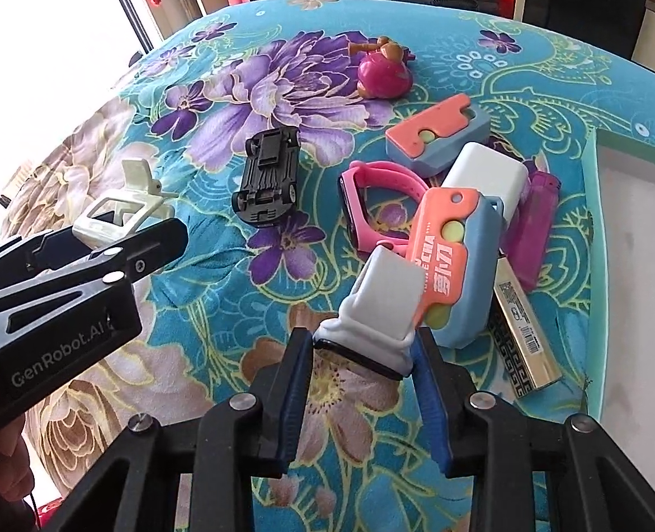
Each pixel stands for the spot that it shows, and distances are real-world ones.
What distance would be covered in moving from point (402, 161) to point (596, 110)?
0.599 feet

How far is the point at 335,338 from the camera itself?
0.115 metres

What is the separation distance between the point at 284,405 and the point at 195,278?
13.4cm

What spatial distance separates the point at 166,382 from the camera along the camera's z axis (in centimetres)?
16.6

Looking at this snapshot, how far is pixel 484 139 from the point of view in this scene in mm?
194

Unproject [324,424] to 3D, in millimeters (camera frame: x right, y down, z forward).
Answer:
(-3, 72, 145)

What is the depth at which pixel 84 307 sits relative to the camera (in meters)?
0.077

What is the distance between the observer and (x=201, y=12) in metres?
1.098

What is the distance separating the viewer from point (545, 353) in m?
0.120

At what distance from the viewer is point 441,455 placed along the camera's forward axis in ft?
0.224

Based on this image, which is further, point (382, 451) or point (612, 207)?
point (612, 207)

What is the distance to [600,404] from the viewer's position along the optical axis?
9.4 cm

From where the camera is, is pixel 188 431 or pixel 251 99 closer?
pixel 188 431

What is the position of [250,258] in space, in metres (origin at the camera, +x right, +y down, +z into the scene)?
(-0.043, -0.004, 0.190)

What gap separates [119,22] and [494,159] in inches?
75.21

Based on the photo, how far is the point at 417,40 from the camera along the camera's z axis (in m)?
0.271

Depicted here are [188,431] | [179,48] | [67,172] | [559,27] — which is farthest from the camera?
[559,27]

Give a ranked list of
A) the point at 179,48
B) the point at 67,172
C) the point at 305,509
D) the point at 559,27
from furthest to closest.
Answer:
1. the point at 559,27
2. the point at 179,48
3. the point at 67,172
4. the point at 305,509

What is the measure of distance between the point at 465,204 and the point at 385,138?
0.083 m

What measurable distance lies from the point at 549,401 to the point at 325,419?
10.5 cm

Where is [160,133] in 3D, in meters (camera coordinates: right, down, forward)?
(-0.160, -0.122, 0.280)

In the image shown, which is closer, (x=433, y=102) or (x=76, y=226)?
(x=76, y=226)

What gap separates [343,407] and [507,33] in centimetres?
36.0
